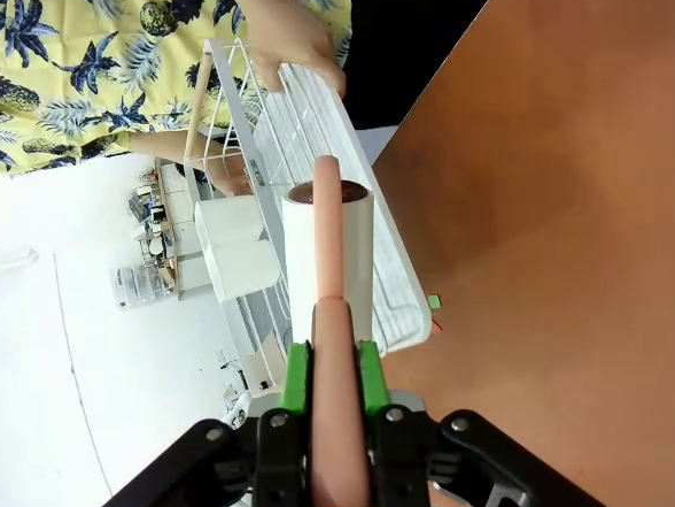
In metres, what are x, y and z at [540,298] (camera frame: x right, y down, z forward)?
(0.220, 0.047, 0.414)

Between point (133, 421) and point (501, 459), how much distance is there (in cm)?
474.5

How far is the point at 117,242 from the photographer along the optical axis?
454.6 cm

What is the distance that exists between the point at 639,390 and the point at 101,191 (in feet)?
16.223

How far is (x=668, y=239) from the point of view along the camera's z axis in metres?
0.271

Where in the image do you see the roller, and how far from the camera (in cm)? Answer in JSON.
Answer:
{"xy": [328, 254], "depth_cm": 16.9}

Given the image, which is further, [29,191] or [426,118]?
[29,191]

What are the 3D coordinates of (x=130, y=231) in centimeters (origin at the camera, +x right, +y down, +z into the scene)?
(-251.5, -28.0, 463.0)

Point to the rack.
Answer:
(286,122)

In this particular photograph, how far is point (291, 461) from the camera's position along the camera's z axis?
0.091m

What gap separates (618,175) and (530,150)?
0.102 meters

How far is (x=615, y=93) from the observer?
28.7 centimetres

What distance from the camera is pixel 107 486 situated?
137.36 inches

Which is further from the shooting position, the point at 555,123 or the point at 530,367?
the point at 530,367

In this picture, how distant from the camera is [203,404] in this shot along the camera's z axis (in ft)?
13.960

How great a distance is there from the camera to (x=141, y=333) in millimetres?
4286

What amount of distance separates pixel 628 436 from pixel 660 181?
253 millimetres

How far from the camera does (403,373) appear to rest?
694 millimetres

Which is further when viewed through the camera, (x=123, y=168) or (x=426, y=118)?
(x=123, y=168)
